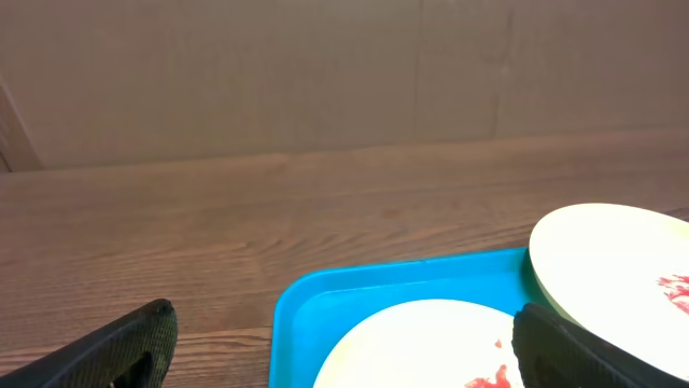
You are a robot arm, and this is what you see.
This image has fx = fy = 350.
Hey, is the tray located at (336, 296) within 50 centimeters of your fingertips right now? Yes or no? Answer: yes
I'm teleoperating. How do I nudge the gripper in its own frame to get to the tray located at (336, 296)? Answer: left by 0.9 centimeters, down by 15.3 centimeters and forward by 17.7 centimeters
